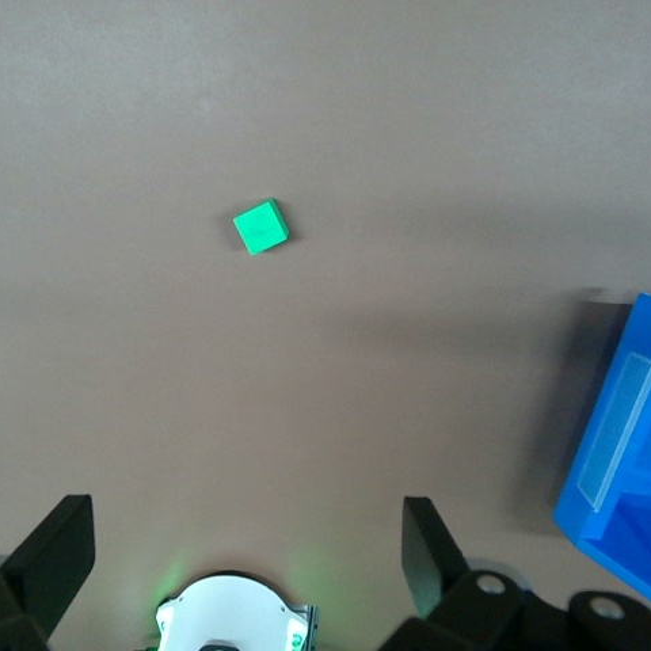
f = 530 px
[request] What's the camera's distance to the green cube in centimetres?
[reply] 44.5 cm
[request] What is the up/down distance the TCP must travel in the tool frame to align with the green cube in centimetres?
[reply] up 12.5 cm
